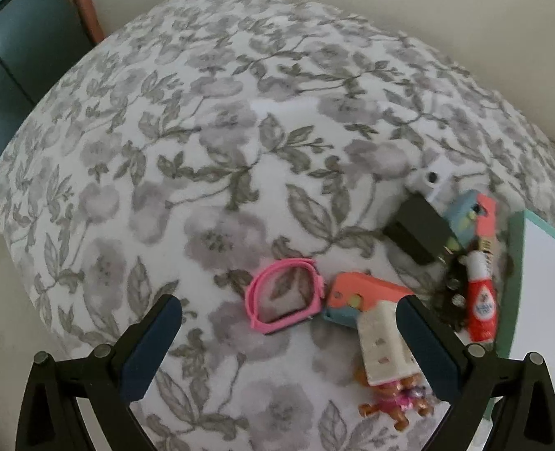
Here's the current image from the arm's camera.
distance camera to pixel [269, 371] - 17.3 centimetres.
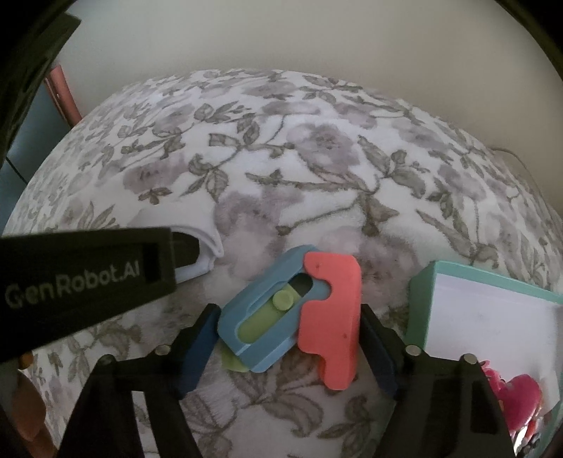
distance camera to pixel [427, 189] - 15.6 centimetres.
